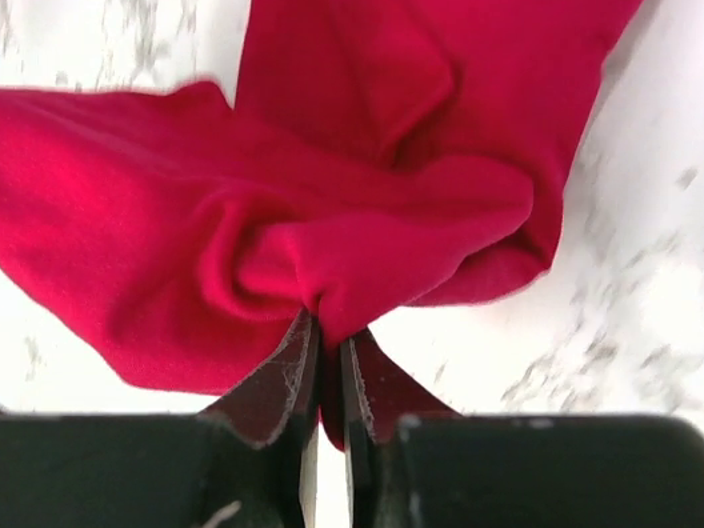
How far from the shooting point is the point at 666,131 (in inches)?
8.57

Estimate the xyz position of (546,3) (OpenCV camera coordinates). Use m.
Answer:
(0.082, -0.111, 0.218)

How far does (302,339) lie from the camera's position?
11.6cm

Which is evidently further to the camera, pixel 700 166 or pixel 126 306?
pixel 700 166

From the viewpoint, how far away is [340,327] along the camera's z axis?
124mm

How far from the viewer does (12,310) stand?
0.455 meters

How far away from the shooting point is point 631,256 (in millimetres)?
230

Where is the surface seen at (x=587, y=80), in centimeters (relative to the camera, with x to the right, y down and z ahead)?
(9.9, -7.8, 21.9)

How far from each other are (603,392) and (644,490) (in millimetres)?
237

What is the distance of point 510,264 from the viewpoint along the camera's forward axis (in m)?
0.220

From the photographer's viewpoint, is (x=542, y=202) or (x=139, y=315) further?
(x=542, y=202)

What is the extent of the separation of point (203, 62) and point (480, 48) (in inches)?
7.09

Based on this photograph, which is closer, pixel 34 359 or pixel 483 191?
pixel 483 191

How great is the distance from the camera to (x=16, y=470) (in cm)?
3.2

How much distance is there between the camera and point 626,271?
9.13 inches

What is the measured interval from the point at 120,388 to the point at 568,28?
38.0 cm

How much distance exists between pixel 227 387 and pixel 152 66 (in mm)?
317
